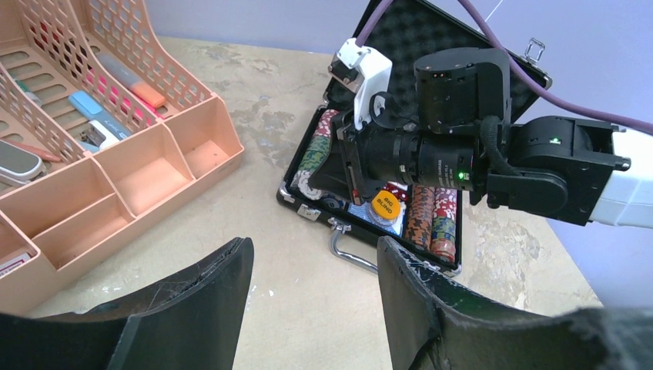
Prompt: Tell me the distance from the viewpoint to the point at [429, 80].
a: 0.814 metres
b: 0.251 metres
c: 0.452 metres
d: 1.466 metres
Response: b: 0.251 metres

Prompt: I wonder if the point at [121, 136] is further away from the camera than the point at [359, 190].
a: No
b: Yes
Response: b: Yes

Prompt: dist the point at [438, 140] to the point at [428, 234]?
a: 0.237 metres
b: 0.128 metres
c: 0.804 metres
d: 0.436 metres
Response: a: 0.237 metres

